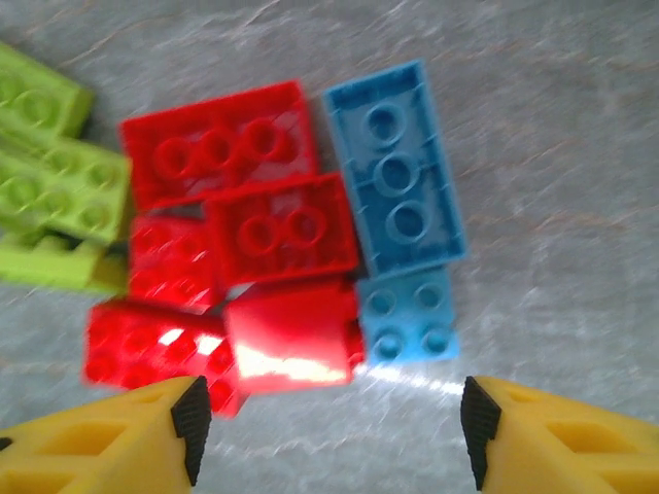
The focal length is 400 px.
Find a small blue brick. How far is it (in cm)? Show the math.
Location: (413, 314)
Opposite edges: (359, 323), (453, 311)
Span in pixels = √((453 − 359)² + (323 − 311)²) = 95 px
Physical span ≈ 3.2 cm
Depth = focal length × physical span / span in pixels = 400 × 3.2 / 95 = 13.5 cm
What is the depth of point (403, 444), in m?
0.166
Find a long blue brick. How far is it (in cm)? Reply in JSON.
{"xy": [397, 170], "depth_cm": 13.1}
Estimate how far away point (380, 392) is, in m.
0.164
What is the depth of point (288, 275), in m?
0.138
